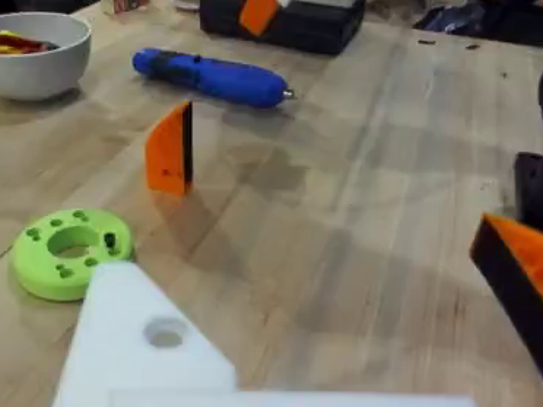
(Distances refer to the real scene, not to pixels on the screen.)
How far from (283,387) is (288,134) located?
1.071 feet

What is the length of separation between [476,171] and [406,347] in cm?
26.4

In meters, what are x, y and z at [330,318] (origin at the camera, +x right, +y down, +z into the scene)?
(0.041, 0.082, 0.381)

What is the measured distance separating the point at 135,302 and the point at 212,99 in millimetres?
536

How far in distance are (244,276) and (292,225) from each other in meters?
0.079

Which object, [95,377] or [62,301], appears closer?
[95,377]

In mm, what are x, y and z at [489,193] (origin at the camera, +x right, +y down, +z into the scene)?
(210, -10, 532)

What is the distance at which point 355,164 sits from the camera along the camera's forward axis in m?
0.555

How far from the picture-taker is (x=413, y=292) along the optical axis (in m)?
0.411

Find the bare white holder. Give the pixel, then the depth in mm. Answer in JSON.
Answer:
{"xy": [135, 361], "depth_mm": 123}

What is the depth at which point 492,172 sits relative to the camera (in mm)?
563

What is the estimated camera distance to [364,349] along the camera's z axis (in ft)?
1.189

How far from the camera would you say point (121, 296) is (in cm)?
13.9

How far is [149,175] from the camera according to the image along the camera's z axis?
48.1cm

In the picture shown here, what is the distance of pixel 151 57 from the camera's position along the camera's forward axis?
2.181ft

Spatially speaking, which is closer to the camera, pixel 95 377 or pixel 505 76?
pixel 95 377

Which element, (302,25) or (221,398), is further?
(302,25)

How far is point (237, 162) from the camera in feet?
1.769
